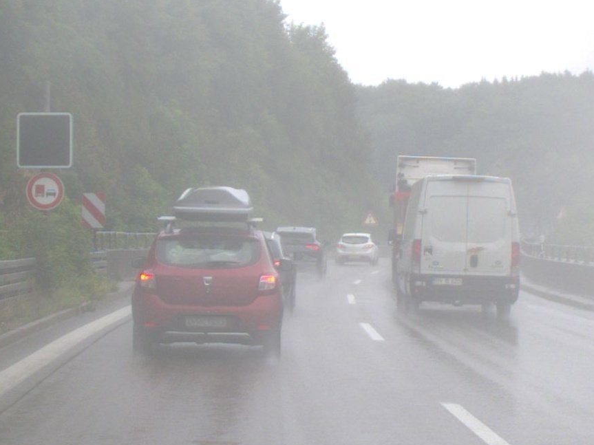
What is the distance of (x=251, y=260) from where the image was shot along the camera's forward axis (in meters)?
26.2

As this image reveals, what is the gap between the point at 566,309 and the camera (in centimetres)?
4829

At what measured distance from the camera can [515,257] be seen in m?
41.6

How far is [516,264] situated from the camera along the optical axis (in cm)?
4162

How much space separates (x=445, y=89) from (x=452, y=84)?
25 centimetres

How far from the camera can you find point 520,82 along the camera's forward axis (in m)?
48.4

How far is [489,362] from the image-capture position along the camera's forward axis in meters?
48.4

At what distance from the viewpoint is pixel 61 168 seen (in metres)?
46.7

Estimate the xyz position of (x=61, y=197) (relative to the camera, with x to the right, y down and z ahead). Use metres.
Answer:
(-4.67, -0.48, 46.75)

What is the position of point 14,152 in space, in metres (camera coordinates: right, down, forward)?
(-5.55, -1.37, 46.41)

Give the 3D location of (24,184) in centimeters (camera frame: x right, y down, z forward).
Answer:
(-540, -75, 4665)

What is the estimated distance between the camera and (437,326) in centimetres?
4839

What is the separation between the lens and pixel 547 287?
48251 mm

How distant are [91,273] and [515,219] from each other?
9475mm
